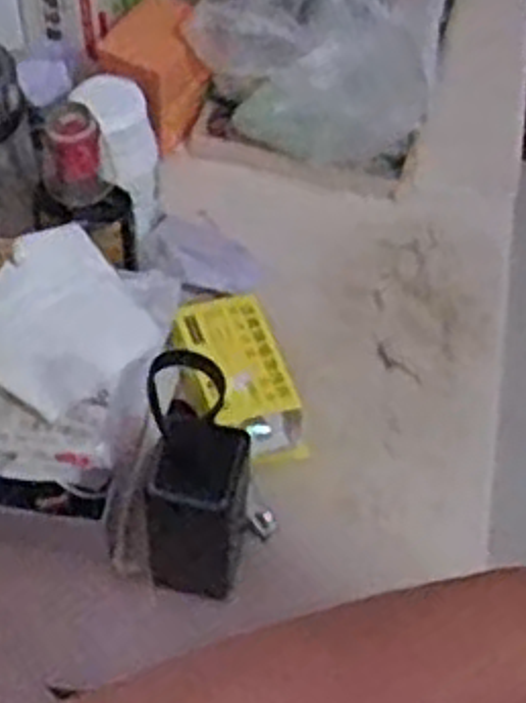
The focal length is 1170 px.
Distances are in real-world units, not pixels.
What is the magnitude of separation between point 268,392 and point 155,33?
0.32m

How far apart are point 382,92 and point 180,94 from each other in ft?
0.55

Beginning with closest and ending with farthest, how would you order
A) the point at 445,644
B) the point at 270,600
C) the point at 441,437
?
1. the point at 445,644
2. the point at 270,600
3. the point at 441,437

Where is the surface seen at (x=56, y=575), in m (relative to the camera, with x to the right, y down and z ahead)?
(-0.135, 0.147, 0.752)

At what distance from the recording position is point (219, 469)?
2.163 ft

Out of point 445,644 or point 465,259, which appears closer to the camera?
point 445,644

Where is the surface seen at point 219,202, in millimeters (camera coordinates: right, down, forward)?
(-35, -116, 932)

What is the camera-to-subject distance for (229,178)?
942 mm

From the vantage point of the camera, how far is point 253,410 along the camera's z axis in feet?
2.68

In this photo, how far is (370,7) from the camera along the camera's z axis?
1.00 meters

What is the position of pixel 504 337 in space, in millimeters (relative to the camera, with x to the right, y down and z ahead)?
(174, -9, 865)

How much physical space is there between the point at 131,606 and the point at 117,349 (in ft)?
0.55

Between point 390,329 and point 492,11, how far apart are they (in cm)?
38.0

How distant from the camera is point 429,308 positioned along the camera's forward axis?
90.1 centimetres

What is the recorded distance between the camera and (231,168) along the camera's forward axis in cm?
94.9

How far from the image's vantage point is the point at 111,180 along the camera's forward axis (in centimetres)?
79.9

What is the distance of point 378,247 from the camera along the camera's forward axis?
3.112ft

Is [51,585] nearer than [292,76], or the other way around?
[51,585]

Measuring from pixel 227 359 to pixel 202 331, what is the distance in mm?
29

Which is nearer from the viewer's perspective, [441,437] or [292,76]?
[441,437]

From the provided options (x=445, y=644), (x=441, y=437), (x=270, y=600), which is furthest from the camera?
(x=441, y=437)

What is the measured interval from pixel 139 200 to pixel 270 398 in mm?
176

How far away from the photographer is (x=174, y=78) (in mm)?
955
